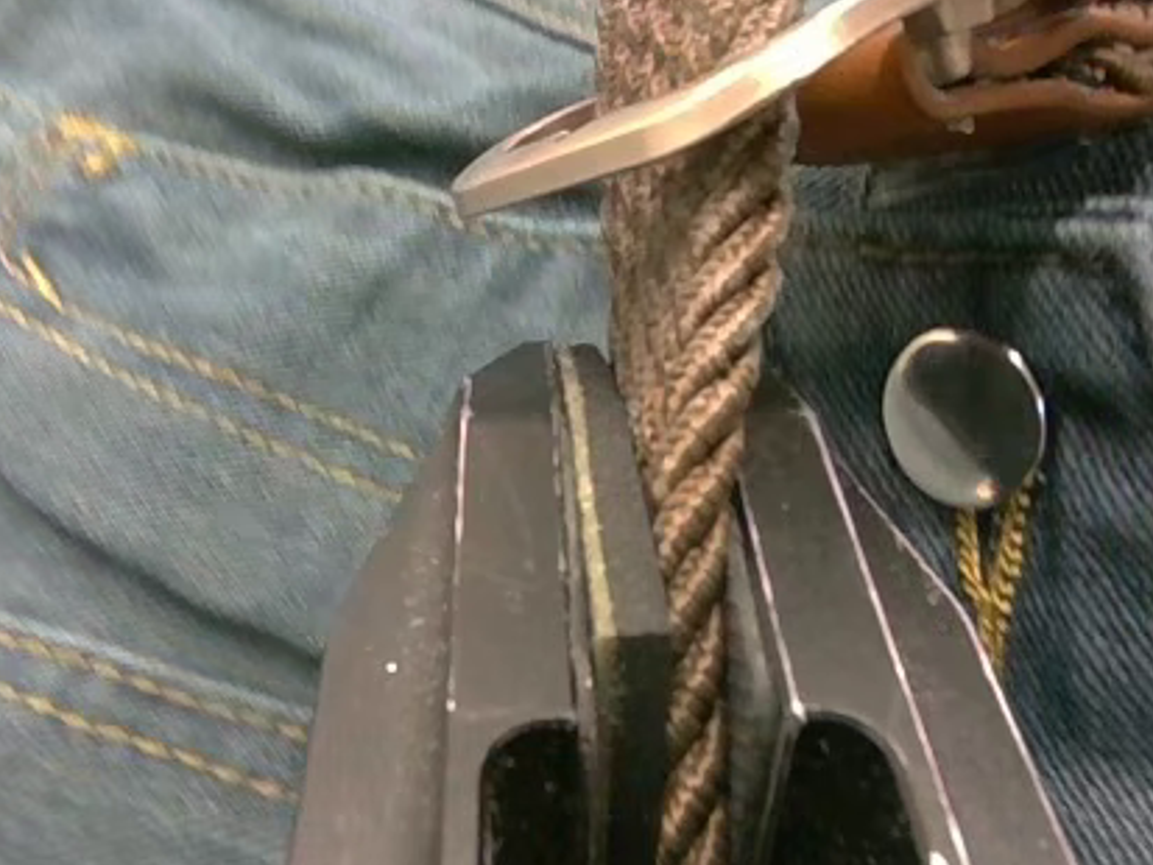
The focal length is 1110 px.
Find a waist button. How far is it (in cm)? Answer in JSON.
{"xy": [964, 417], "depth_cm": 9.3}
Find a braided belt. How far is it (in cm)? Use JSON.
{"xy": [693, 213], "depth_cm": 7.1}
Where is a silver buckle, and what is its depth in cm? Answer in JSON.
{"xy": [771, 73], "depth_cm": 6.6}
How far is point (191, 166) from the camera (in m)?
0.176
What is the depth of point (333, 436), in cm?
14.0
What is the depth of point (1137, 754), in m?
0.085
